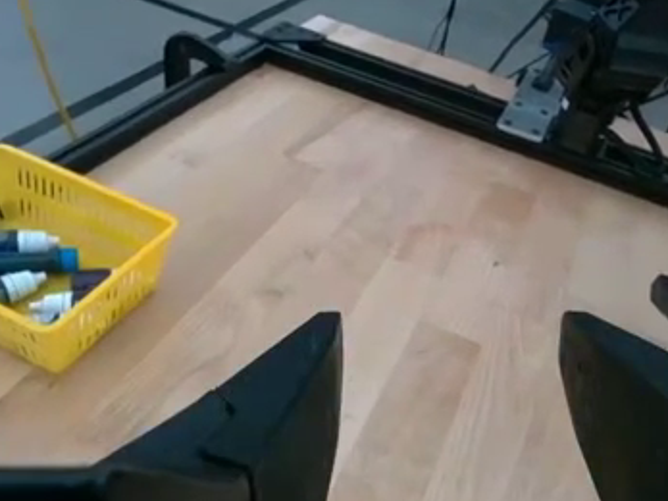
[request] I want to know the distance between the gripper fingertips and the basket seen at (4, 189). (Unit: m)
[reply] 0.432 m
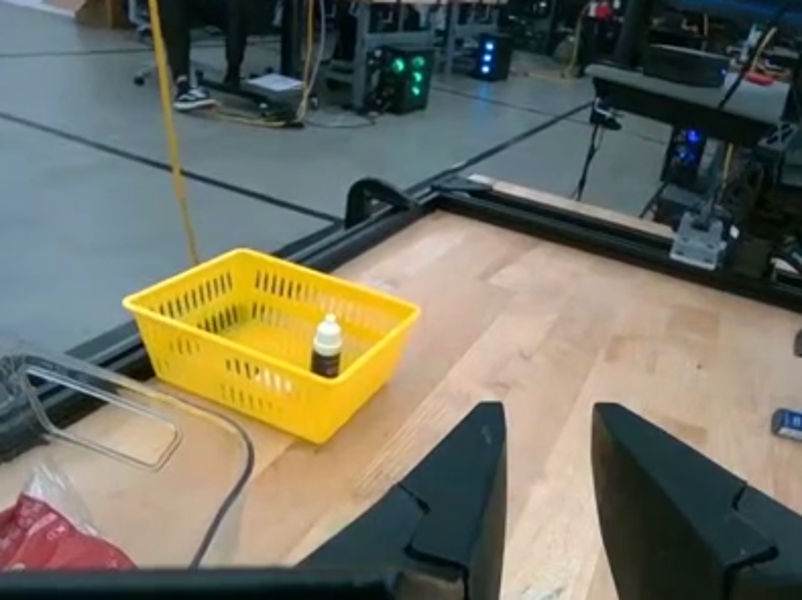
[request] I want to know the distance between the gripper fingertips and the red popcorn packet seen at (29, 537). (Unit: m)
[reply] 0.259 m
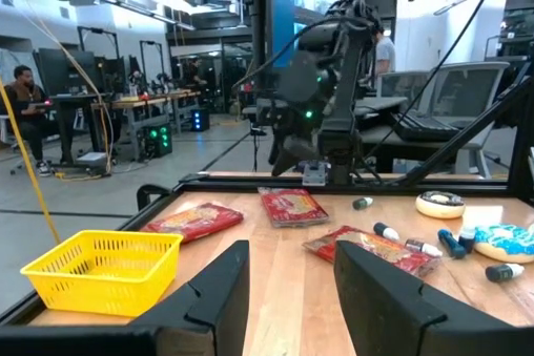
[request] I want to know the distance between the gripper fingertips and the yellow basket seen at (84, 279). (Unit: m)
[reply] 0.325 m
